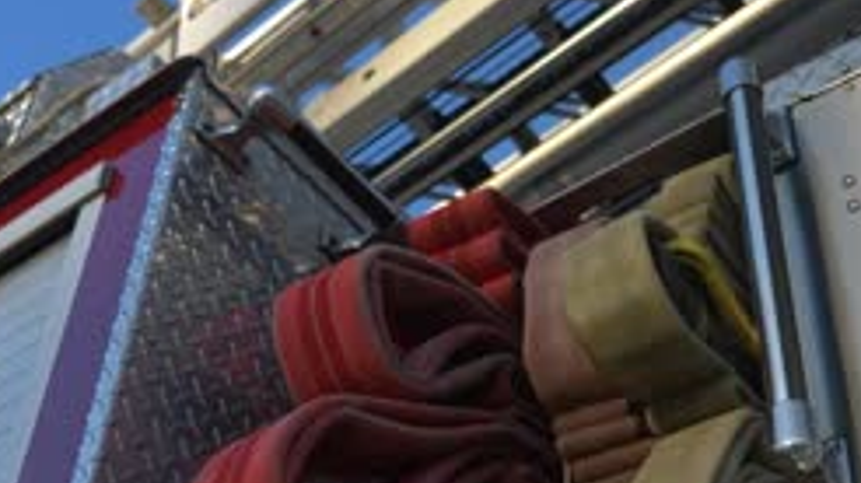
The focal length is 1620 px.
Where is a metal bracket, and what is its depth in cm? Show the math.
Pixel: (768, 267)
Endpoints: (736, 61), (799, 470)
Apparent size = √((799 − 736)² + (470 − 61)²) = 414 px
Physical size ≈ 30.1 cm
Depth = focal length × physical size / apparent size = 1620 × 30.1 / 414 = 117.8 cm
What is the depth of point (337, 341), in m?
1.16
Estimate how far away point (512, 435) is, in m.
1.24
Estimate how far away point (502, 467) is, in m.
1.23
